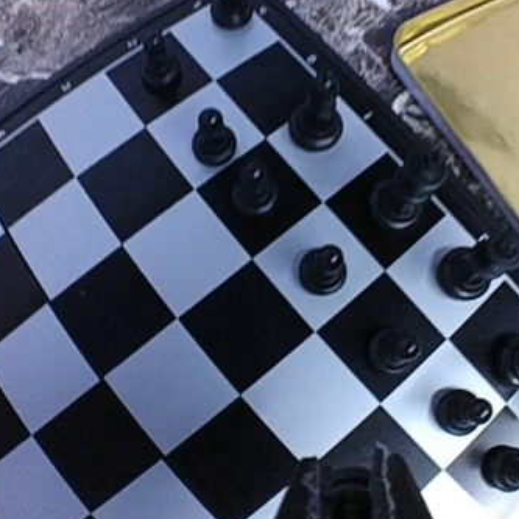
1. Judging by the image, how wide do you think the black pawn at 214,144 is?
approximately 14 mm
2. What's the as-the-crow-flies distance from the board at 109,354 to the black pawn at 214,144?
approximately 79 mm
